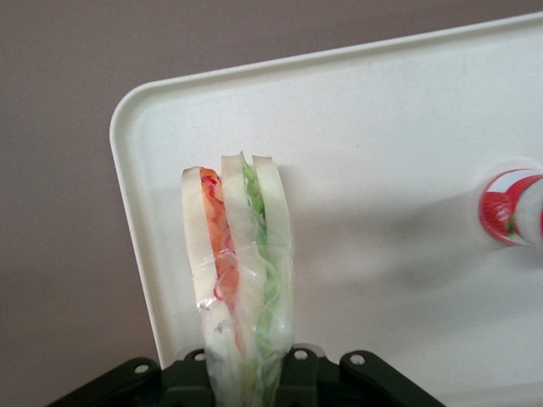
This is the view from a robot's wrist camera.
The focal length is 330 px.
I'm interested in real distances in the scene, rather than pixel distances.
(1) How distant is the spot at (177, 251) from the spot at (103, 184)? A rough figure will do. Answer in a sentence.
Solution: The distance of the spot at (103, 184) from the spot at (177, 251) is about 0.07 m.
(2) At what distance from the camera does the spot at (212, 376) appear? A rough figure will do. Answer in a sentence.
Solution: The estimated depth of the spot at (212, 376) from the camera is 0.10 m.
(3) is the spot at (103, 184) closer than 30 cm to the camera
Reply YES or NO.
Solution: YES.
